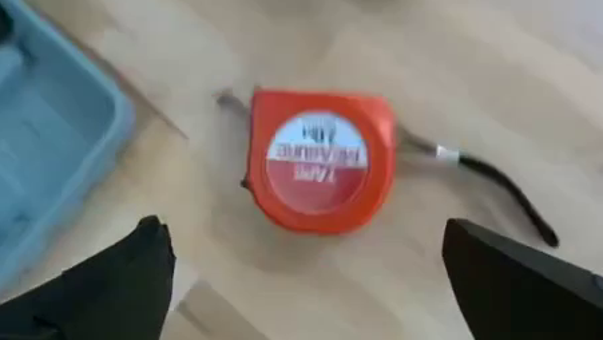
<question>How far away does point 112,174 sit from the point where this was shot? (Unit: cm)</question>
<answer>20.5</answer>
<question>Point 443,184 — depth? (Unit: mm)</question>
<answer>188</answer>
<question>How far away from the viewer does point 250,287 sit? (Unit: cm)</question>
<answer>19.3</answer>
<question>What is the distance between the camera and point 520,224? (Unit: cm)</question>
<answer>18.4</answer>
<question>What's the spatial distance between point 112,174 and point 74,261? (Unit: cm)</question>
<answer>4.6</answer>
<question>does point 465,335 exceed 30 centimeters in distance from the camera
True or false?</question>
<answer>False.</answer>
